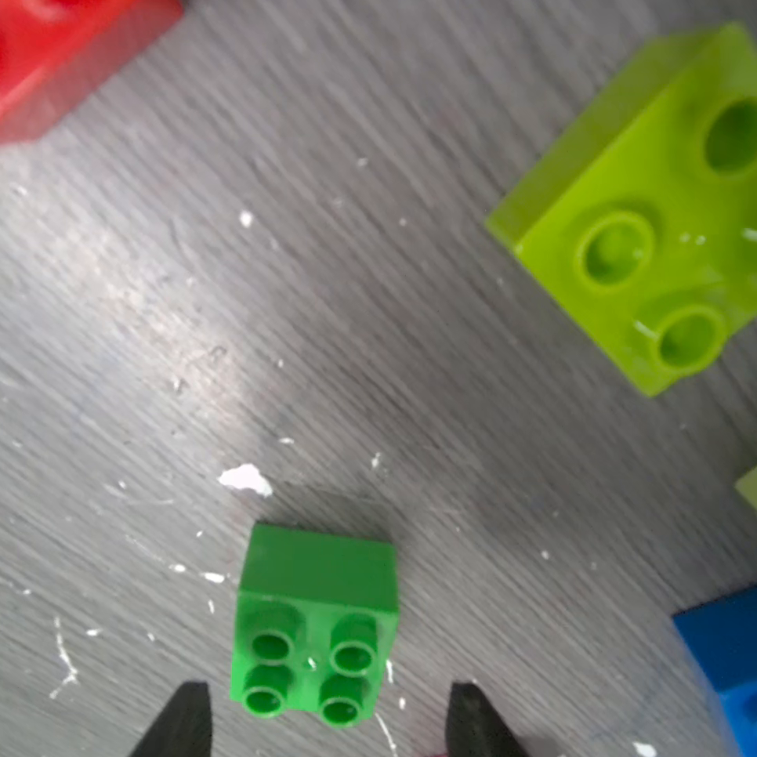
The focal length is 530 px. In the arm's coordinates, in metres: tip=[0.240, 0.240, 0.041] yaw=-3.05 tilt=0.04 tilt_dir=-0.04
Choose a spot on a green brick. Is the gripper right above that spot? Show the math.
Green brick: at (315, 610)
Going straight down, the gripper lands at: (348, 665)
Offset right in the image ≈ -0.006 m
Offset up in the image ≈ 0.010 m
Image right, in the arm's axes = (cos(yaw), sin(yaw)) = (cos(-3.05), sin(-3.05)) = (-0.996, -0.091)
Image up, in the arm's axes = (-sin(yaw), cos(yaw)) = (0.091, -0.996)
Move = offset right × image right + offset up × image up = -0.006 × (-0.996, -0.091) + 0.010 × (0.091, -0.996) = (0.007, -0.009) m
Target = tip + move = (0.240, 0.240) + (0.007, -0.009) = (0.247, 0.231) m
Distance to move = √(0.007² + (-0.009)²) = 0.011 m
Lined up (within 0.02 m)? 0.011 < 0.02, so yes
